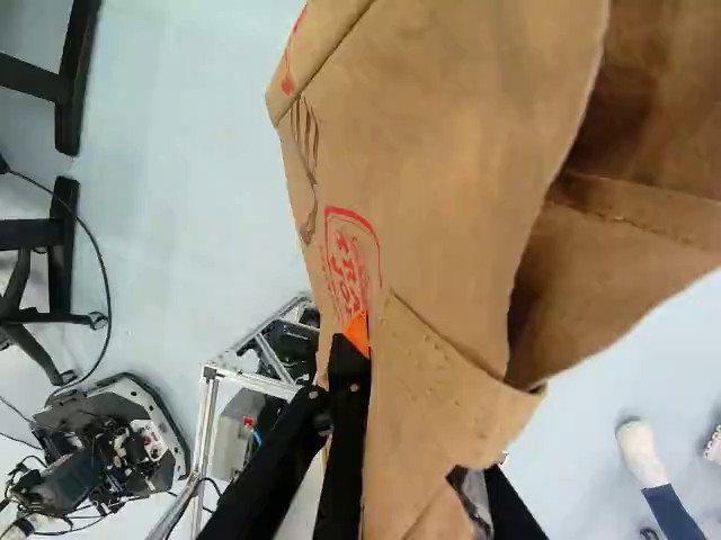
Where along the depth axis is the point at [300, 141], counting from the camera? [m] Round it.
0.15 metres.

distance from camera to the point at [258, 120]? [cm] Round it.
87 centimetres.

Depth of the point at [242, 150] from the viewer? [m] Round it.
0.90 metres.

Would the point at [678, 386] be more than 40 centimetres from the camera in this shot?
Yes.

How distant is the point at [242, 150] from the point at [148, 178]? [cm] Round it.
38 centimetres.

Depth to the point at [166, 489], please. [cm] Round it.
113 centimetres.

